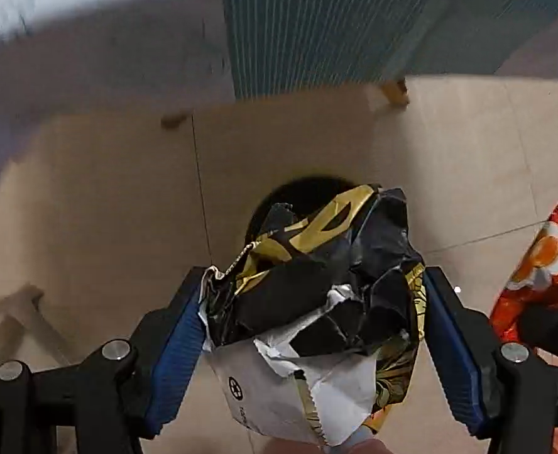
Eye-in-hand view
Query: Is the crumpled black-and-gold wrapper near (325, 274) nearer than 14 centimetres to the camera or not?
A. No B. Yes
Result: B. Yes
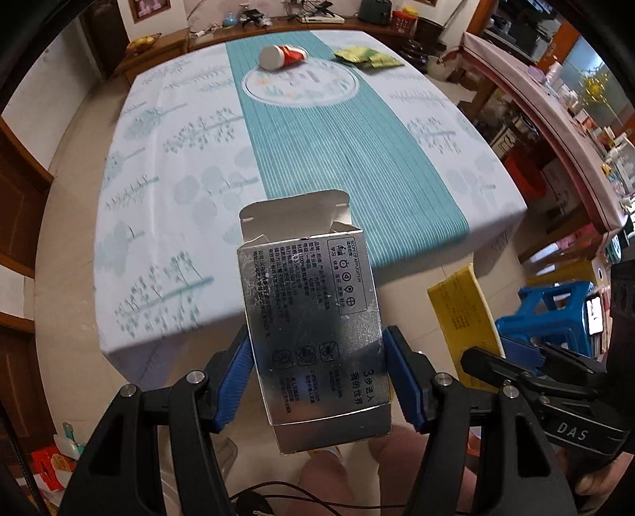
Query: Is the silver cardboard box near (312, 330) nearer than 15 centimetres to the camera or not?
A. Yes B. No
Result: A. Yes
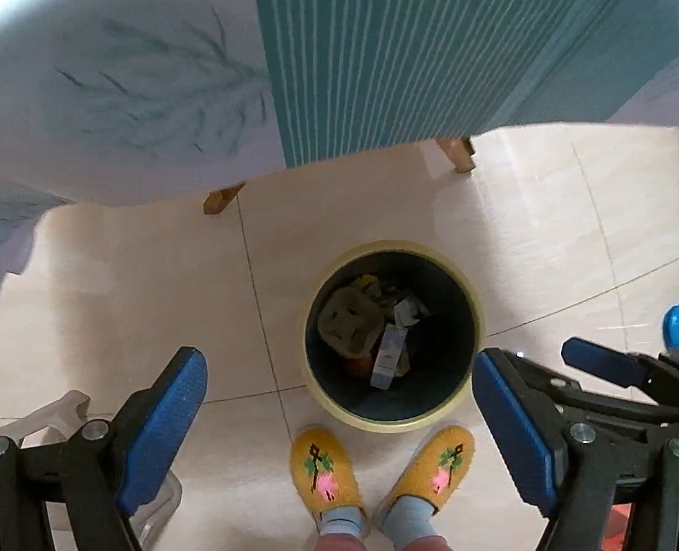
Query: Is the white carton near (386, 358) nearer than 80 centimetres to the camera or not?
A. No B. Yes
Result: B. Yes
